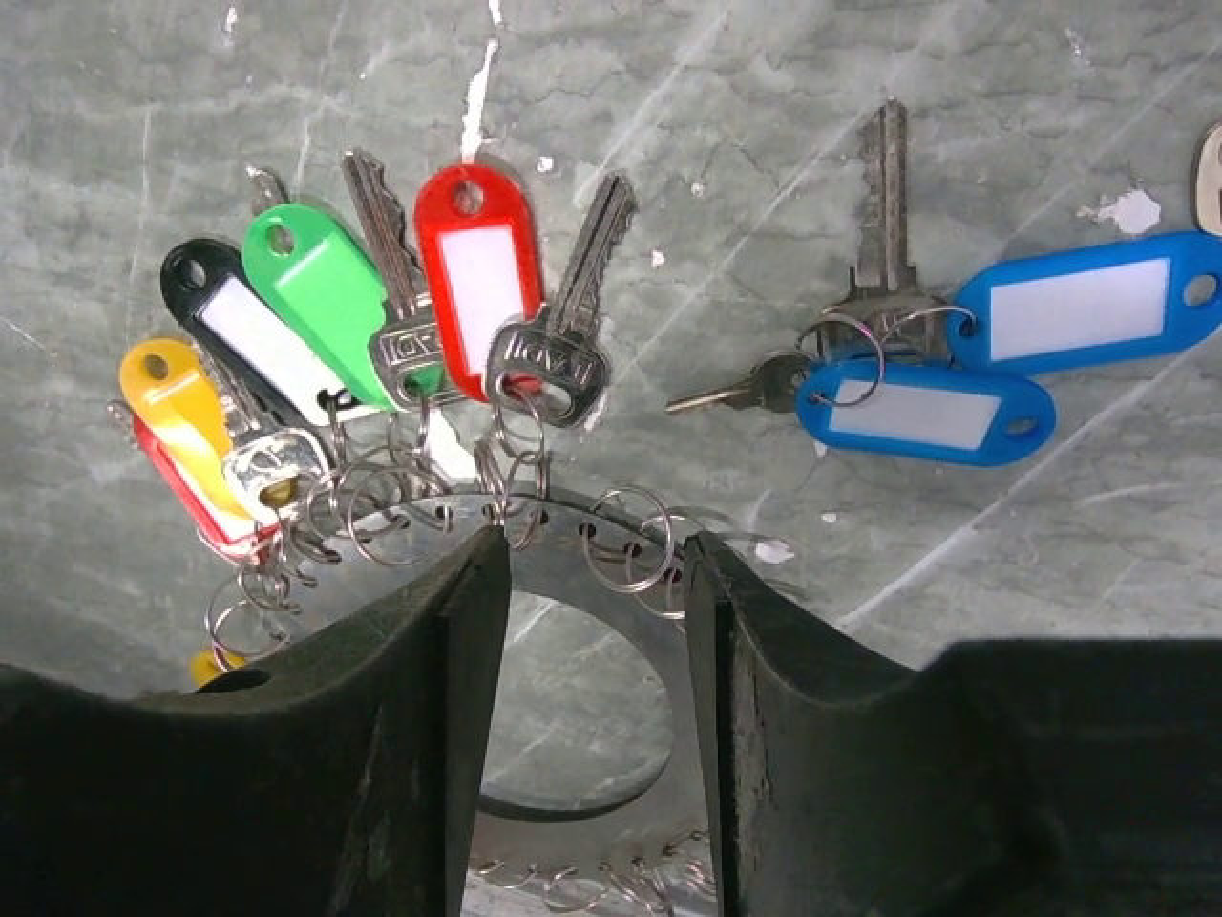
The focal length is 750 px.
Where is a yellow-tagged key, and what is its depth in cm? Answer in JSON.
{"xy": [172, 396], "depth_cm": 17.4}
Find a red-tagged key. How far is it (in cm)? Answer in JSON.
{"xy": [472, 214], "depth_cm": 14.4}
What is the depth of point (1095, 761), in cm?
3.6
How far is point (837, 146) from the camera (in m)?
0.131
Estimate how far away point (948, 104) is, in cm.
12.5
